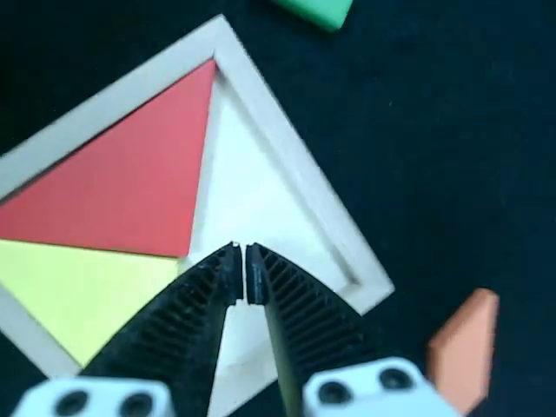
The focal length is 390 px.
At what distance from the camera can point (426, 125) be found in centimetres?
16.0

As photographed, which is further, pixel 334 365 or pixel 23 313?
pixel 23 313

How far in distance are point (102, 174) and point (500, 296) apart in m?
0.178

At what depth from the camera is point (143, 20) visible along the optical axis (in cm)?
13.1

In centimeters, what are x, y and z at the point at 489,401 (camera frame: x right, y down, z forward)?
(10.6, 9.7, 19.3)

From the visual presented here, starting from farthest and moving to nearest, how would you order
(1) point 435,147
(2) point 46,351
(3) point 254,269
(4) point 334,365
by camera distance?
(1) point 435,147, (2) point 46,351, (3) point 254,269, (4) point 334,365

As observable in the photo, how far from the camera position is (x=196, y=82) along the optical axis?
0.135 metres

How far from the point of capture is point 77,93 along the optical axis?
0.131m

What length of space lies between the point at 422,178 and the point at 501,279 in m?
0.065

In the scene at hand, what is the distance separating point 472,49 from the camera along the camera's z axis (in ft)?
0.520

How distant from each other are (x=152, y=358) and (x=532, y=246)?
0.576 feet

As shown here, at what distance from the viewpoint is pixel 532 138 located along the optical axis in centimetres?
17.2

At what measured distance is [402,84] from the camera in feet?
0.508

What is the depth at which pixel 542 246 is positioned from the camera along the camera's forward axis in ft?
0.602

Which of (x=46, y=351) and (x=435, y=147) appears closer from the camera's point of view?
(x=46, y=351)

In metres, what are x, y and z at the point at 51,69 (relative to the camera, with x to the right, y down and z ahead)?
(-0.071, -0.043, 0.128)

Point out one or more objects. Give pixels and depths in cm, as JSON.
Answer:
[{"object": "red triangle", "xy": [130, 182], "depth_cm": 13.6}]
